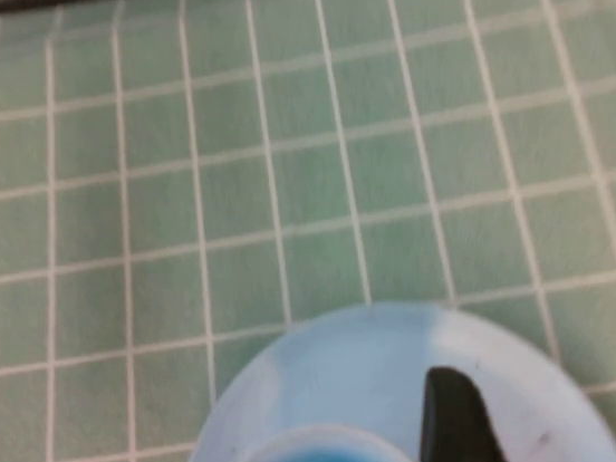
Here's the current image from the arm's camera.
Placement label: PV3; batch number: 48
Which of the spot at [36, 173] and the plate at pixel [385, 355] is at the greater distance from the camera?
spot at [36, 173]

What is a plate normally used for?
It is normally used for holding or serving food.

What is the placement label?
The placement label is PV3.

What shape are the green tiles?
Roughly square

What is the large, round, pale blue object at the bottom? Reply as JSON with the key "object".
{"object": "plate"}

